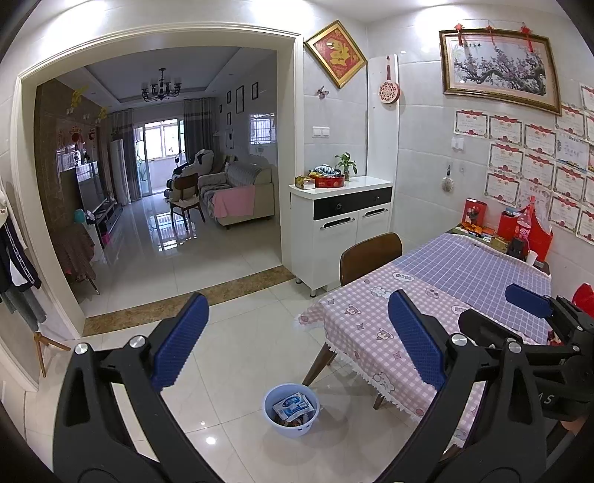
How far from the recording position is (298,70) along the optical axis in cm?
142.9

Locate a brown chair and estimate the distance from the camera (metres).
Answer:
(371, 256), 0.988 metres

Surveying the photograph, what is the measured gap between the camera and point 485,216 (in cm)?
124.0

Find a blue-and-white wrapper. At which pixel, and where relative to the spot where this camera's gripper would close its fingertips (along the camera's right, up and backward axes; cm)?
(293,403), offset (-2.5, -80.3, -73.5)

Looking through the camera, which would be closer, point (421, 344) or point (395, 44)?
point (421, 344)

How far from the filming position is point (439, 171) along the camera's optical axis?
4.955ft

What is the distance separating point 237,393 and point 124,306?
1.359 m

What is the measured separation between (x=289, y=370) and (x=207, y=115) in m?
6.173

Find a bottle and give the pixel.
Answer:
[523, 227]

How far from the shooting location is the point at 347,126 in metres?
1.840

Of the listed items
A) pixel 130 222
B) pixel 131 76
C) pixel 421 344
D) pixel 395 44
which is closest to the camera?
pixel 421 344

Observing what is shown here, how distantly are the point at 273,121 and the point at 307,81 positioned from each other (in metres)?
1.639

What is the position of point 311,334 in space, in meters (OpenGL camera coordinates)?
(0.088, -0.724, -1.452)

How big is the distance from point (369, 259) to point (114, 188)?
5.916 metres

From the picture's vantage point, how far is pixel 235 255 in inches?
97.66

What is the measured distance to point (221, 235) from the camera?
9.838 feet

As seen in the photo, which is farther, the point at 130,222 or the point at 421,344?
the point at 130,222

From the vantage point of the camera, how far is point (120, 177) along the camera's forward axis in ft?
13.893

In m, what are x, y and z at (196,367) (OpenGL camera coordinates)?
(-0.639, -0.861, -1.133)

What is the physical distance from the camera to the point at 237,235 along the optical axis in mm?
2998

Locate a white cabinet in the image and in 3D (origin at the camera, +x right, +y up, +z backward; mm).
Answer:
(341, 223), at (321, 43, -1710)
